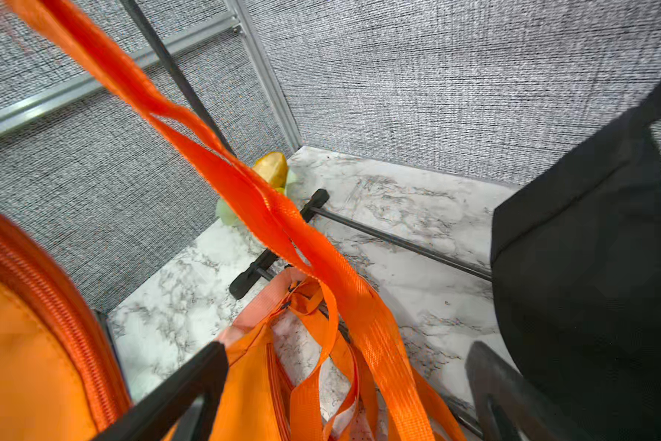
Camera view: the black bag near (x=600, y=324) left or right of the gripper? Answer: Right
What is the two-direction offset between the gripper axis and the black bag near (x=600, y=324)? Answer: Right: 18.4 cm / down: 5.9 cm
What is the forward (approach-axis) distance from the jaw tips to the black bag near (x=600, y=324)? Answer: 7.0 cm
